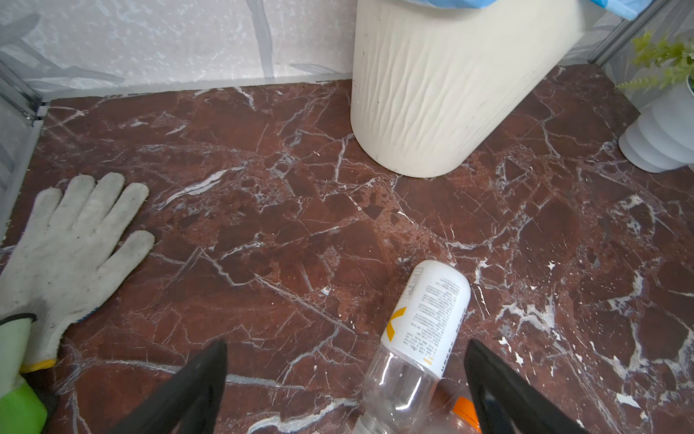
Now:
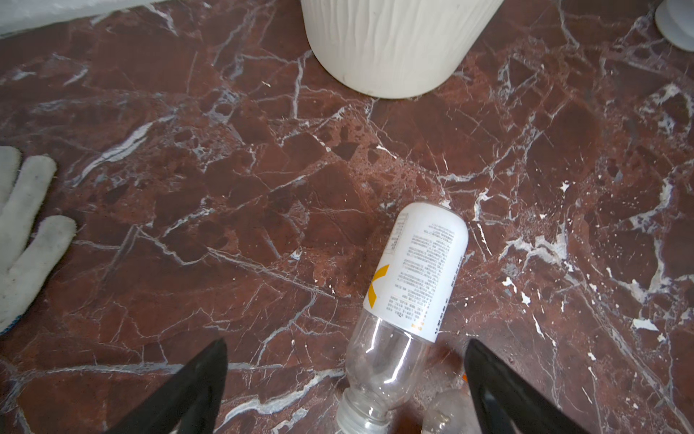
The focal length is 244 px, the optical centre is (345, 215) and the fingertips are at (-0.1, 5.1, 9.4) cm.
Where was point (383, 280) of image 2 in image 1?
[401, 318]
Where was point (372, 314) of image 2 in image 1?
[387, 350]
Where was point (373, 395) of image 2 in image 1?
[386, 420]
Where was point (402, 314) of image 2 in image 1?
[416, 348]
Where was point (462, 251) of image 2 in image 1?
[464, 307]
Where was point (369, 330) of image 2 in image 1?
[382, 365]
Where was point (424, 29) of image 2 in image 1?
[442, 136]
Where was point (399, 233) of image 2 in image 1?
[415, 282]
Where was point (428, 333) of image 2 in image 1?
[436, 368]
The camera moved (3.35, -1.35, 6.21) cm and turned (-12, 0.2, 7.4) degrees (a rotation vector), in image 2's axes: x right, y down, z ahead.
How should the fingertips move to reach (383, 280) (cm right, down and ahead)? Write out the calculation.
In image 1: (401, 318)
Lens distortion: small, but non-square pixels can throw off triangulation
Depth by eye ≈ 20.5 cm
Right of the camera ≈ 3.2 cm
Down from the camera ≈ 5.1 cm
Offset = (right, down, depth) − fingertips = (3.2, 5.1, 20.5) − (-0.1, 5.1, 9.4) = (3.3, 0.0, 11.1) cm
Between the fingers? no
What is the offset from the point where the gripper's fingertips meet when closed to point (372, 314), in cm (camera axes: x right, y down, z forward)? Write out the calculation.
In image 1: (387, 350)
Lens distortion: small, but non-square pixels can throw off triangulation
Depth by eye ≈ 19.9 cm
Right of the camera ≈ 2.1 cm
Down from the camera ≈ 7.5 cm
Offset = (right, down, depth) − fingertips = (2.1, 7.5, 19.9) − (-0.1, 5.1, 9.4) = (2.2, 2.4, 10.5) cm
Between the fingers? no
